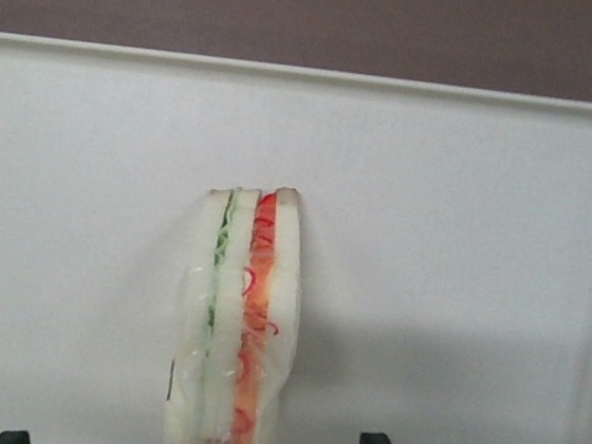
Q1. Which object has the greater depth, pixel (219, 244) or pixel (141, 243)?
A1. pixel (141, 243)

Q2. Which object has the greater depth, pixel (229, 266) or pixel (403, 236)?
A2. pixel (403, 236)

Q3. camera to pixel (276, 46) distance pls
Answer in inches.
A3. 11.7 inches

